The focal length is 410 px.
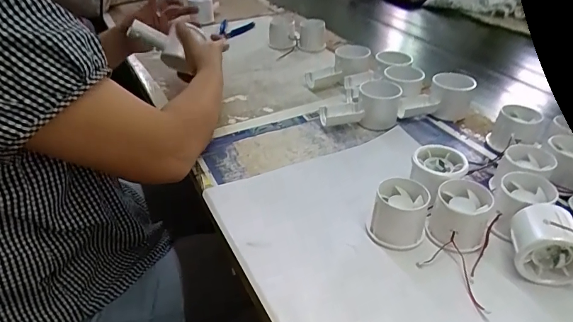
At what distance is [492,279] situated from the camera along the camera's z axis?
1.237ft

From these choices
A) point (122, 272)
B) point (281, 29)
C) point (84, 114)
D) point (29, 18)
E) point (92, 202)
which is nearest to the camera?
point (29, 18)

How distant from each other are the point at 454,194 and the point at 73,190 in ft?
1.365

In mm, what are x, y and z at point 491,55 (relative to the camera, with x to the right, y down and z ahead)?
(710, -367, 1437)

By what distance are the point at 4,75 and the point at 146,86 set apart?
0.384 m

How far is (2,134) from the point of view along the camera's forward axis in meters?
0.342

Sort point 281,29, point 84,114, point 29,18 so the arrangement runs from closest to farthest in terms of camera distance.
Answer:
point 29,18, point 84,114, point 281,29

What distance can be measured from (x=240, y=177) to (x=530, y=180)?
31.6 centimetres

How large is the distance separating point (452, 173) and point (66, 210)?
0.429m

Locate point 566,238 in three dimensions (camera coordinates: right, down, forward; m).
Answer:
(0.235, 0.065, 0.348)

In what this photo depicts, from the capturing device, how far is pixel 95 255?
1.747ft

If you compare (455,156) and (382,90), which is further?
(382,90)

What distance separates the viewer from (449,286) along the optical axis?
37.1 cm

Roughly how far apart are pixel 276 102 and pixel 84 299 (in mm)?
393

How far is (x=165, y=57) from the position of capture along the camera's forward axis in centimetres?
65.3

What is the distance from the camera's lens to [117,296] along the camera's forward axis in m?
0.546

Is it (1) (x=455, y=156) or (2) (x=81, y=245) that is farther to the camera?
(2) (x=81, y=245)

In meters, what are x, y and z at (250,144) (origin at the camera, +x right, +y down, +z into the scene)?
(-0.050, -0.023, 0.563)

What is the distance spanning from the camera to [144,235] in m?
0.574

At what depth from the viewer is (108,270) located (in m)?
0.548

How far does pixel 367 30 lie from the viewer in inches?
65.22

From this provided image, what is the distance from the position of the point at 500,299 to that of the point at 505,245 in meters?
0.064
